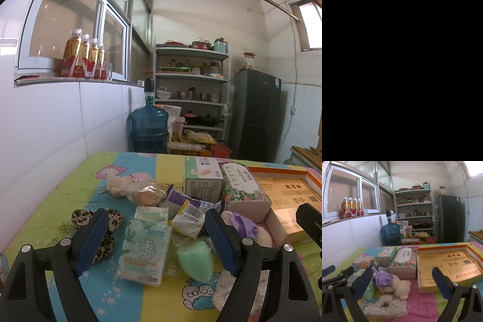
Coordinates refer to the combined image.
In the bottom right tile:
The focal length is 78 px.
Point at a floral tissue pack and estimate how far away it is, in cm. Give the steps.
Position in the image: (405, 261)
Opposite edges: (391, 262), (416, 262)
Span in pixels = 416 - 391 = 25 px
Physical span ≈ 8.1 cm
Depth = focal length × physical span / span in pixels = 78 × 8.1 / 25 = 25.3 cm
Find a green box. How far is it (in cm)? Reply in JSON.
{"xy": [386, 256], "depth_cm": 27.2}
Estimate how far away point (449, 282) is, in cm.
6.8
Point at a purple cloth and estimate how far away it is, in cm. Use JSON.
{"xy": [384, 278], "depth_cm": 17.6}
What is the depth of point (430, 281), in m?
0.209
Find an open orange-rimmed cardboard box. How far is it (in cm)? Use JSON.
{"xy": [451, 265], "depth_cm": 25.3}
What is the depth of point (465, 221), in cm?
149.5
